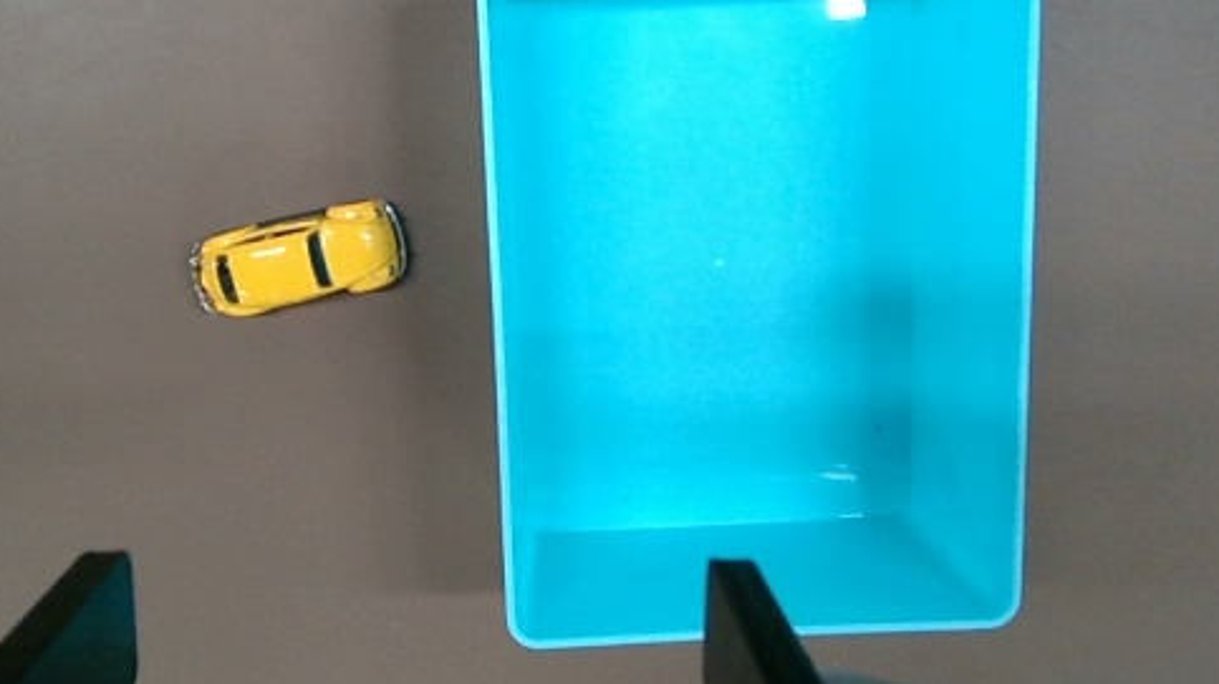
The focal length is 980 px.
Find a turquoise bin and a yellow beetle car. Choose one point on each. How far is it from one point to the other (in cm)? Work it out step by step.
Turquoise bin: at (765, 140), depth ≈ 51.8 cm
Yellow beetle car: at (281, 261), depth ≈ 49.7 cm
Gap across the image ≈ 26.0 cm
Depth gap = 51.8 − 49.7 = 2.1 cm
Straight-line distance = √(gap across the image² + depth gap²) = √(26.0² + 2.1²) = 26.1 cm
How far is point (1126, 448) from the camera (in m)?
0.54
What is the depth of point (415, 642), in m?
0.56
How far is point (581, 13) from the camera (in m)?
0.51
